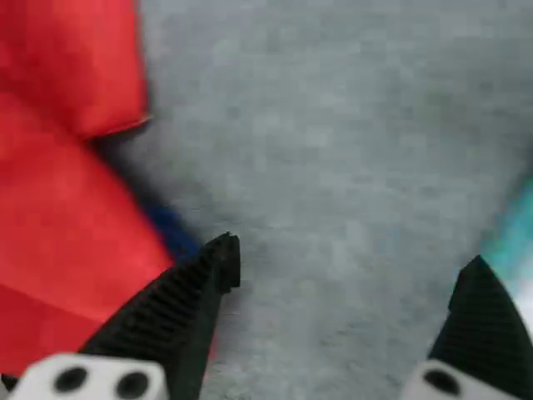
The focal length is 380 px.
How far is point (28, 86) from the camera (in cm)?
19.3
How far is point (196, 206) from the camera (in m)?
0.217
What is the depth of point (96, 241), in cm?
18.7
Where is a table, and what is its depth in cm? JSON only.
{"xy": [333, 126], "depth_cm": 19.6}
